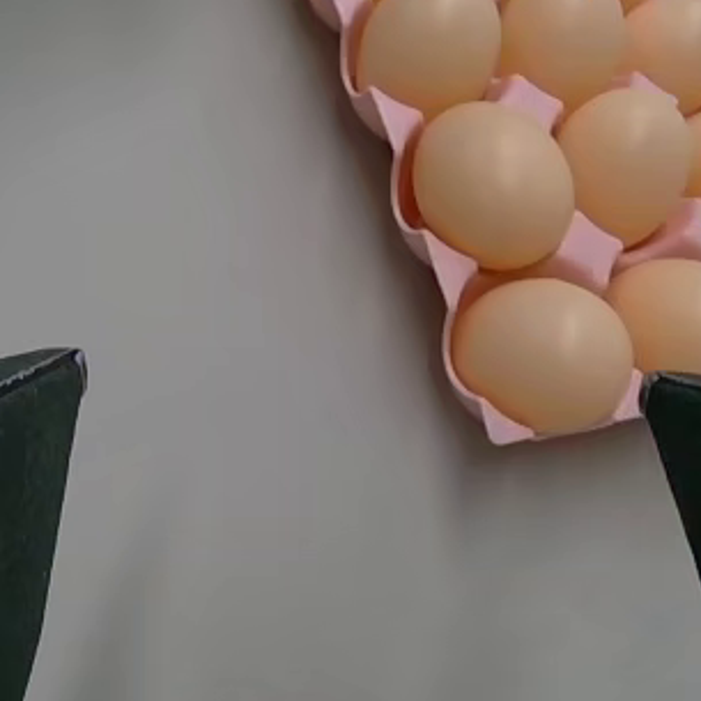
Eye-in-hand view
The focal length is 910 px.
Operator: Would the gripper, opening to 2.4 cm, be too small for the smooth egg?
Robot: yes
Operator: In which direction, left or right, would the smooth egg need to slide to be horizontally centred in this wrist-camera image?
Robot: left
